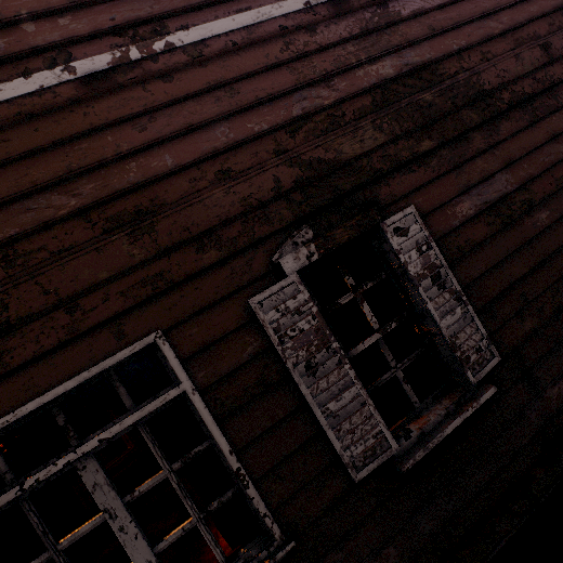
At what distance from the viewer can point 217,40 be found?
254cm

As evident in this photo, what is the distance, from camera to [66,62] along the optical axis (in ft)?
7.24

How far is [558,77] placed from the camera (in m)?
3.54

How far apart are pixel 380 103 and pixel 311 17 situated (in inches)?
32.7

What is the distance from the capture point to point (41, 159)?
6.76 feet

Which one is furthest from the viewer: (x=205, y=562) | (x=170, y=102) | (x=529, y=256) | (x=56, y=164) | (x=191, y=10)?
(x=205, y=562)

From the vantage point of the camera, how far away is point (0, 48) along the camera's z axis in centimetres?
211

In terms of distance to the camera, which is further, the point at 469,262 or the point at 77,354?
the point at 469,262

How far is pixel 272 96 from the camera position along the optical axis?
2577 mm

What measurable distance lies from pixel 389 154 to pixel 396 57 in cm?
88

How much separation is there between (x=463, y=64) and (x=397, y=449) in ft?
10.8

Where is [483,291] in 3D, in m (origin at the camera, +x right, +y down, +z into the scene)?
(1.61, 0.09, 2.81)

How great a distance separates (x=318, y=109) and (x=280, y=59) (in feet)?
1.50

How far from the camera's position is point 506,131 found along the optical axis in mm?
3204

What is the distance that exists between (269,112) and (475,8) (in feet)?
7.89

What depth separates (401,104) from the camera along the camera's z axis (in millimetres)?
2926

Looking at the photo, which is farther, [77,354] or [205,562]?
[205,562]

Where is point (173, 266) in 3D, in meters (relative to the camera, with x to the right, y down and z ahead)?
(-0.67, -0.08, 2.15)

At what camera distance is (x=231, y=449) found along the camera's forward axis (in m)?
2.00

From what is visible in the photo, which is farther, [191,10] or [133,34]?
[191,10]

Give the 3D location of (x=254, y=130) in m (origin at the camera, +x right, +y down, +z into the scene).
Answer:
(-0.19, -1.05, 2.49)

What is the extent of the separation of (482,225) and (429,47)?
1602 millimetres

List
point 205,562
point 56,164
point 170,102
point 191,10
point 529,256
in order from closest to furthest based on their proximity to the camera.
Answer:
1. point 56,164
2. point 170,102
3. point 191,10
4. point 529,256
5. point 205,562
